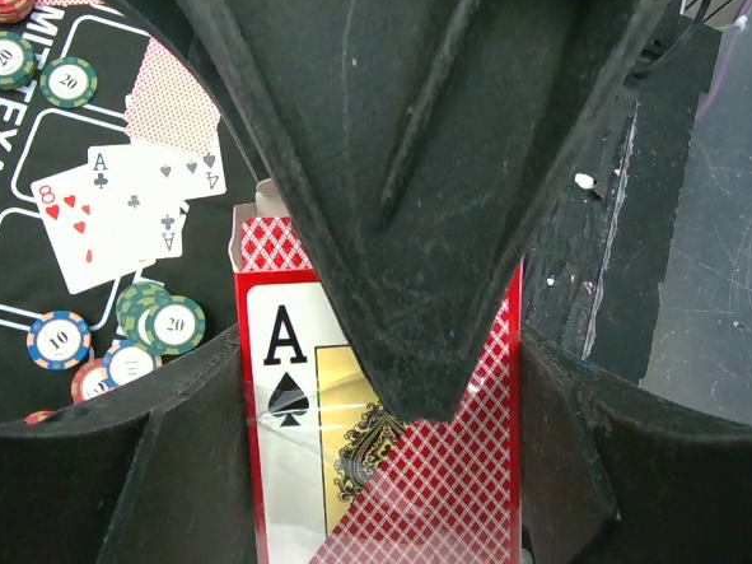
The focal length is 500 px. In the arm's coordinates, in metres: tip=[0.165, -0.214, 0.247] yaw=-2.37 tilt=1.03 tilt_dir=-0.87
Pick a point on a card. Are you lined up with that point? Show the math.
Card: pixel (88, 265)
Going straight down, the gripper lands at: (387, 323)
Gap right in the picture ≈ -0.191 m
Gap up in the picture ≈ 0.046 m
Picture right, in the arm's axes = (cos(yaw), sin(yaw)) = (cos(-2.37), sin(-2.37)) = (-0.717, -0.697)
Picture up, in the arm's axes = (-sin(yaw), cos(yaw)) = (0.697, -0.717)
Move = gap right × picture right + gap up × picture up = -0.191 × (-0.717, -0.697) + 0.046 × (0.697, -0.717) = (0.169, 0.100) m
New position = tip + move = (0.165, -0.214) + (0.169, 0.100) = (0.334, -0.114) m
Length of the move = √(0.169² + 0.100²) = 0.196 m
Lined up (within 0.02 m)? 0.196 ≥ 0.02, so no
